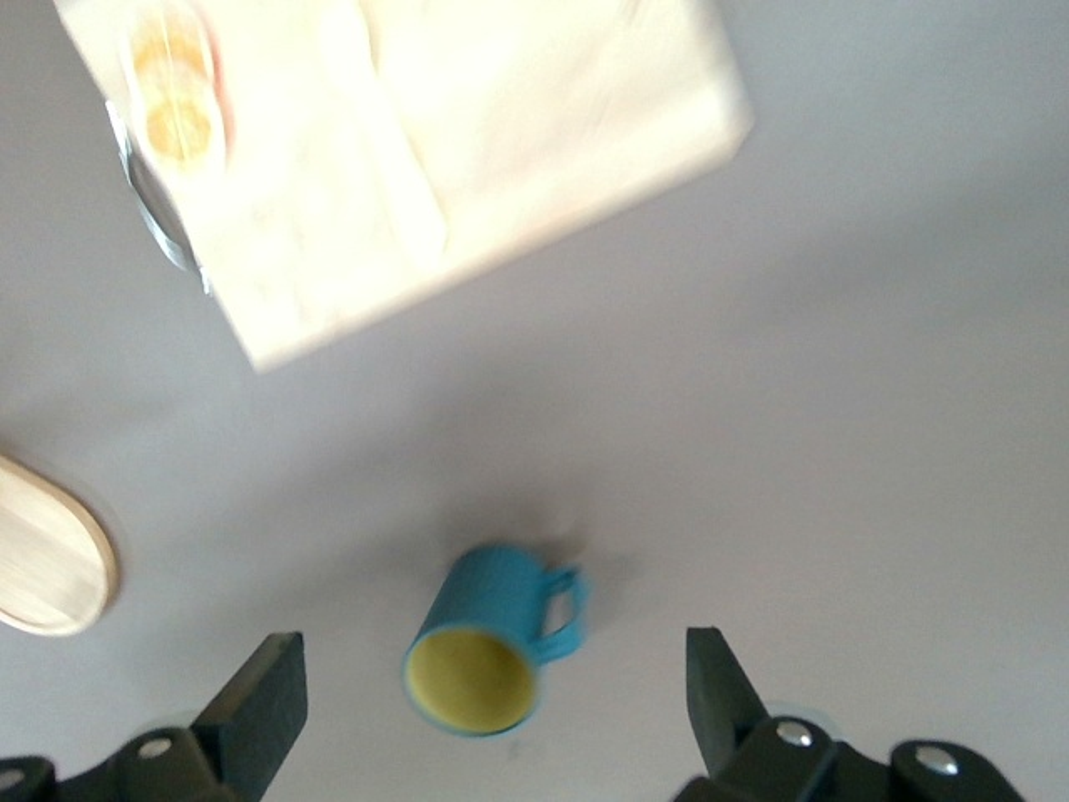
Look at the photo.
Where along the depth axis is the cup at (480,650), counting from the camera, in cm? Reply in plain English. The cup at (480,650) lies at roughly 37.6 centimeters from the camera.
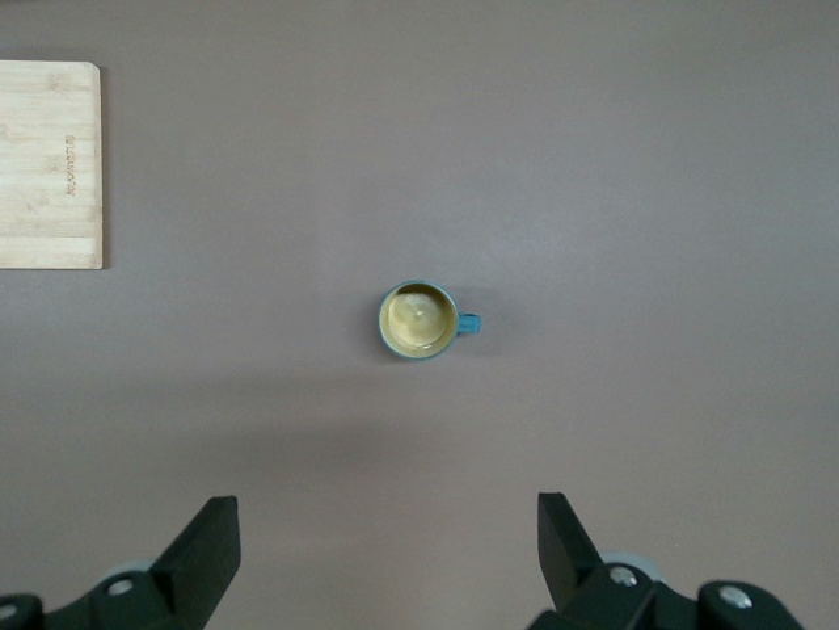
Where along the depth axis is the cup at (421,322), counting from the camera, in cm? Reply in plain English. The cup at (421,322) lies at roughly 59.8 centimeters from the camera.
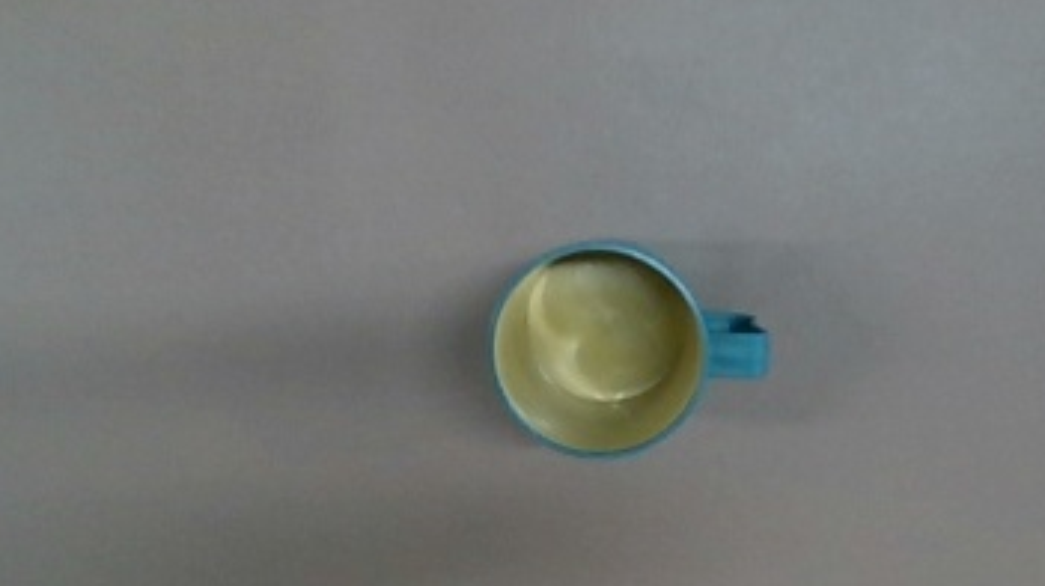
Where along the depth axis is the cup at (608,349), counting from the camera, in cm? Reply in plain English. The cup at (608,349) lies at roughly 52.3 centimeters from the camera.
